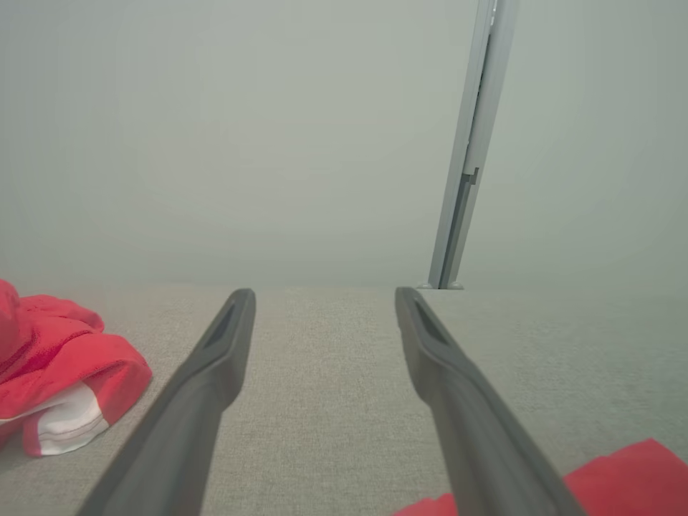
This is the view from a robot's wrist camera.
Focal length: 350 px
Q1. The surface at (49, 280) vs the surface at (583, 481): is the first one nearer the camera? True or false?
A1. false

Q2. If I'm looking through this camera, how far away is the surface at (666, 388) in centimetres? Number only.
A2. 32.5

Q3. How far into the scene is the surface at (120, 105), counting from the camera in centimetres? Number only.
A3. 60.6

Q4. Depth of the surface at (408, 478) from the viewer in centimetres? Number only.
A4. 23.0

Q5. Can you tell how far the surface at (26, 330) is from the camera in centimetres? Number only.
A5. 22.5

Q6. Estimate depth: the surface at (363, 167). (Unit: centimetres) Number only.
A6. 70.6

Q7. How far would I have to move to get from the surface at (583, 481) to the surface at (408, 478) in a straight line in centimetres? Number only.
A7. 10.0

